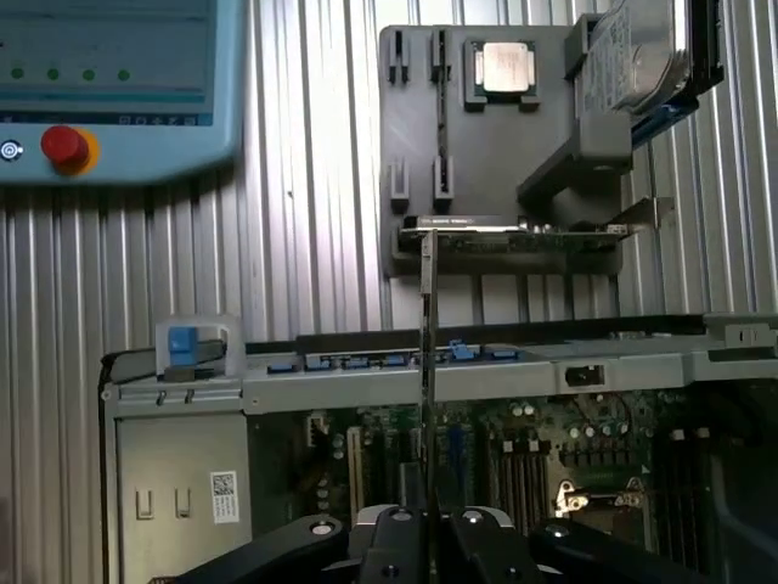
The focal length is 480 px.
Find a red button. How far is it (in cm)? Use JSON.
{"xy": [63, 145], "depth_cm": 35.5}
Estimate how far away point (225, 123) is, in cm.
37.9
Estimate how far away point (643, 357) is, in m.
0.242
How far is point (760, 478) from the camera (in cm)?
34.2
